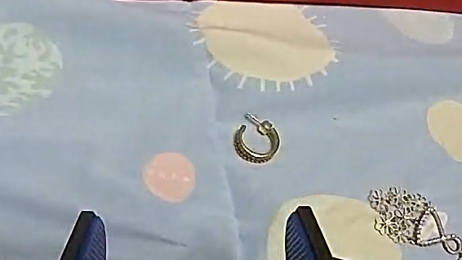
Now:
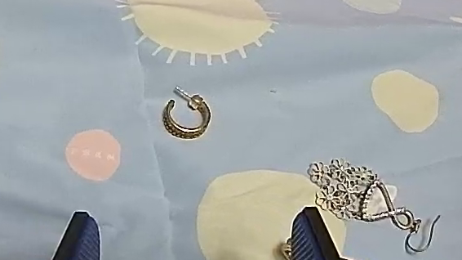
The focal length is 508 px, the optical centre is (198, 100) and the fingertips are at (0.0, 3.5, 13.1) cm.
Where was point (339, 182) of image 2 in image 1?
[396, 209]
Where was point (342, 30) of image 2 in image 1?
[399, 60]
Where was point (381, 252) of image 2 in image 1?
out of view
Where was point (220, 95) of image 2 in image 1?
[287, 121]
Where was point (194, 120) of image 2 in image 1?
[263, 145]
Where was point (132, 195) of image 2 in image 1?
[204, 216]
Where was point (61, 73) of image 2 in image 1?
[134, 93]
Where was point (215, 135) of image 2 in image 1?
[283, 160]
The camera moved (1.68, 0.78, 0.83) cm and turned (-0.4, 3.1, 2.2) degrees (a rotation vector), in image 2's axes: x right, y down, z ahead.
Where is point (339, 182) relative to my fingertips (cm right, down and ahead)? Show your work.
Match in image 1: (396, 209)
Lens distortion: too large to triangulate
Depth by eye ≈ 18.5 cm
Right of the camera ≈ 5.3 cm
Down from the camera ≈ 3.1 cm
From the fingertips = (right, down, depth) − fingertips = (5.3, 3.1, 18.5) − (0.0, 3.5, 13.1) = (5.3, -0.4, 5.4) cm
Between the fingers? no
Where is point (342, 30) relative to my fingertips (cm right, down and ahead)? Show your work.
Match in image 1: (399, 60)
Lens distortion: too large to triangulate
Depth by eye ≈ 22.8 cm
Right of the camera ≈ 6.7 cm
Down from the camera ≈ -3.2 cm
From the fingertips = (right, down, depth) − fingertips = (6.7, -3.2, 22.8) − (0.0, 3.5, 13.1) = (6.7, -6.7, 9.7) cm
Between the fingers? no
